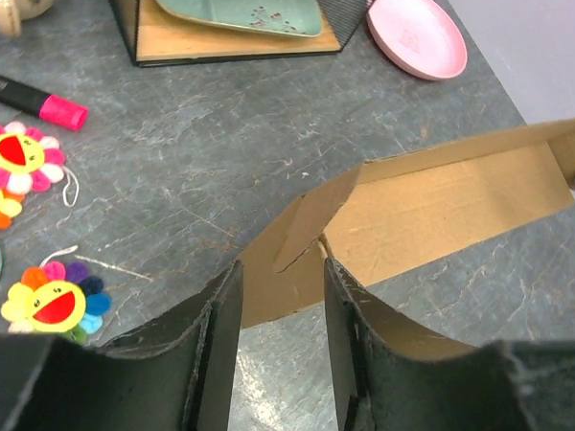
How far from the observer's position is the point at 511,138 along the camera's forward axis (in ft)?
0.868

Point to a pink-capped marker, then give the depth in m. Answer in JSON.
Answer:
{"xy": [33, 98], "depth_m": 0.342}

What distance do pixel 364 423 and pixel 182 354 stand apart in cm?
3.9

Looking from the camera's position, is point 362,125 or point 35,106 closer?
point 35,106

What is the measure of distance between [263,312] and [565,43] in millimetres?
704

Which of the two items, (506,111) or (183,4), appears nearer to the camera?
(183,4)

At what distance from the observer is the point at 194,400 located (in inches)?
2.87

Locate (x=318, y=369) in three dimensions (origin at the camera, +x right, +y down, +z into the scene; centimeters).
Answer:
(3.0, 15.1, 36.6)

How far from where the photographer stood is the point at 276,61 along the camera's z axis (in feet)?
1.639

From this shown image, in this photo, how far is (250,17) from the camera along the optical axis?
47.6cm

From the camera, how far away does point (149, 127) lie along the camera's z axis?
39.3cm

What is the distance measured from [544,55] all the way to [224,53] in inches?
22.85

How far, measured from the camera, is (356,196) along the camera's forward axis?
0.230m

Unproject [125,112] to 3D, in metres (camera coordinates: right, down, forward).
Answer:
(-0.169, -0.107, 0.389)

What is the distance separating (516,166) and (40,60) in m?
0.454

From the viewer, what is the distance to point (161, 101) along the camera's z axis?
41.0 cm

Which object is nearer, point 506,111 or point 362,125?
point 362,125

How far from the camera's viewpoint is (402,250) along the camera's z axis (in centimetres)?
22.9
